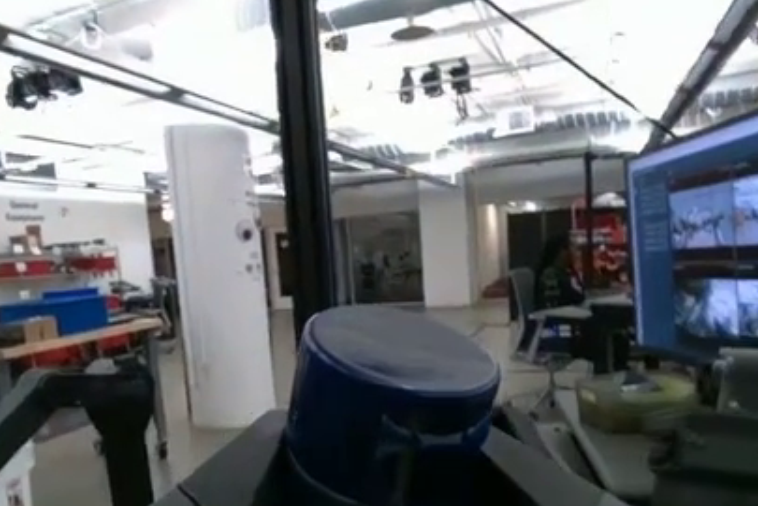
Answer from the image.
Input: Can the hand, opened 5.2 cm, get around the round navy cap?
Output: Yes.
Input: what is distance of the round navy cap to the camera
Output: Roughly 8.3 cm.
